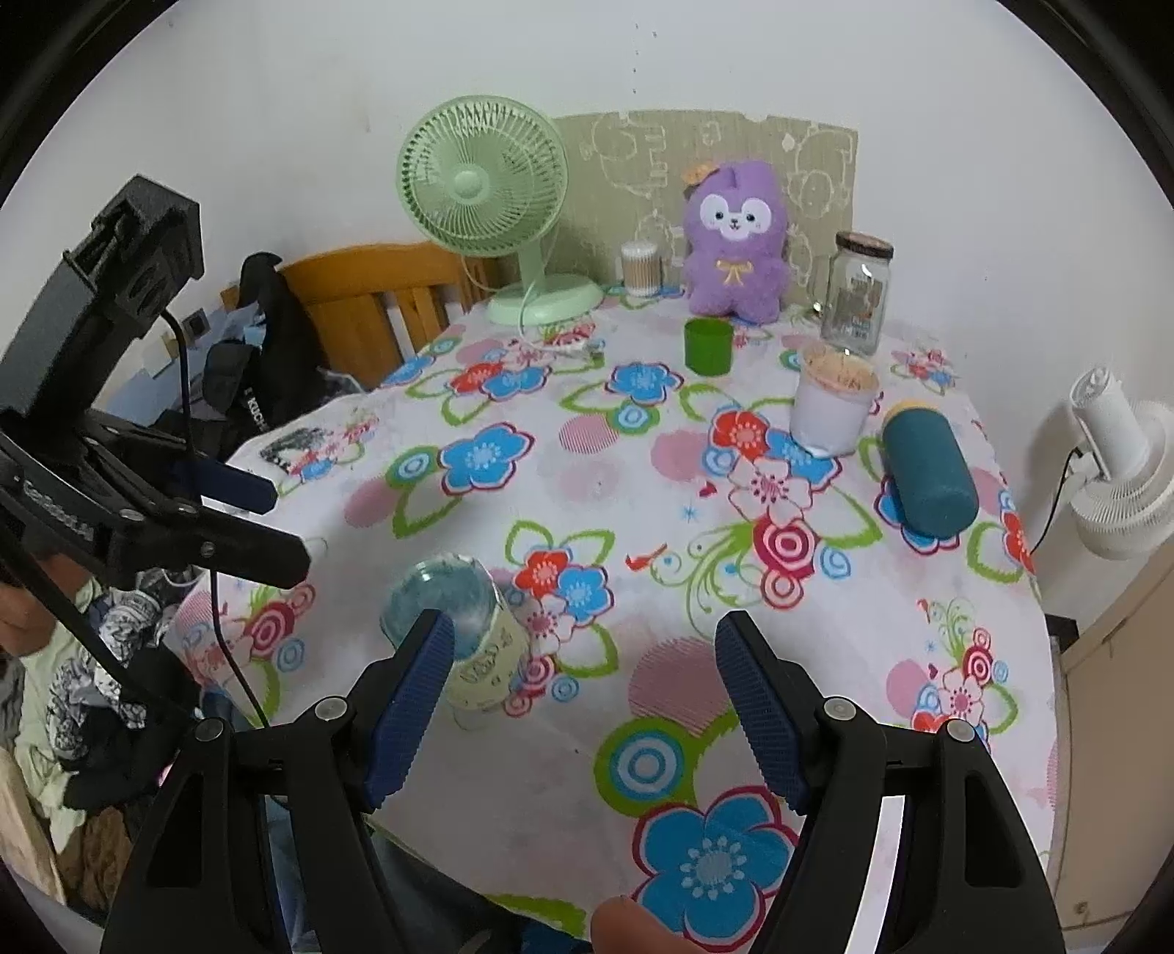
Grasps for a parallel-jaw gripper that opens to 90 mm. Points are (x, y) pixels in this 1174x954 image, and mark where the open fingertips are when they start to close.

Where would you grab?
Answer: [[784, 385], [881, 417]]

